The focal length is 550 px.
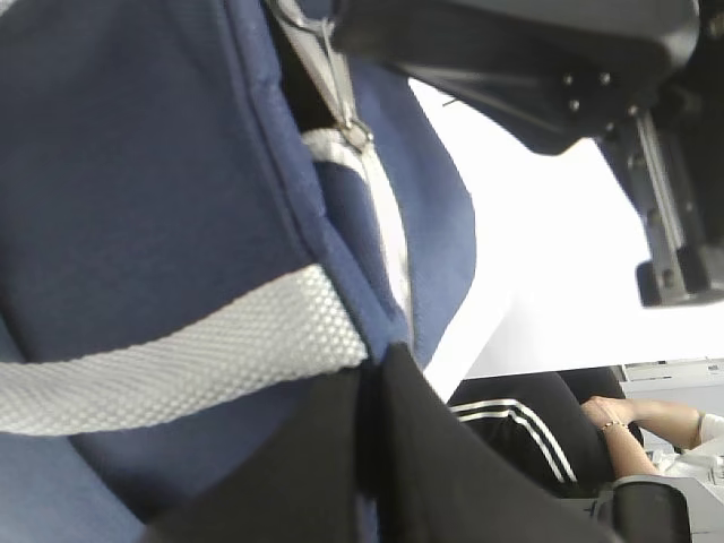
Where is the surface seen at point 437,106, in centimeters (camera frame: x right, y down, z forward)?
(9.4, -18.3, 69.9)

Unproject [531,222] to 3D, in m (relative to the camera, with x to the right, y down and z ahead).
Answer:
(0.223, -0.040, 0.738)

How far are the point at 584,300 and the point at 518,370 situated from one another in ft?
0.496

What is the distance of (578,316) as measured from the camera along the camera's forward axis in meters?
0.749

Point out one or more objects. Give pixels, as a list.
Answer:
- seated person [566, 430]

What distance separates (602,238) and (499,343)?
0.216 meters

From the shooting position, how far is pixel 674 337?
69.8 centimetres

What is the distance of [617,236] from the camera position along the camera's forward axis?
0.692 metres

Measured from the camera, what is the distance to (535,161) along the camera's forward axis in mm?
708

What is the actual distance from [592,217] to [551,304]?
0.134m

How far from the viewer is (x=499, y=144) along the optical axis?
0.724 metres

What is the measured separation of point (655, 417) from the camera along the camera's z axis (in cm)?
149.6

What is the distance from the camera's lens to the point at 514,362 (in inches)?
32.26

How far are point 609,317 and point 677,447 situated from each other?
101.3 cm

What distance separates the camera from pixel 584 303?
0.740m
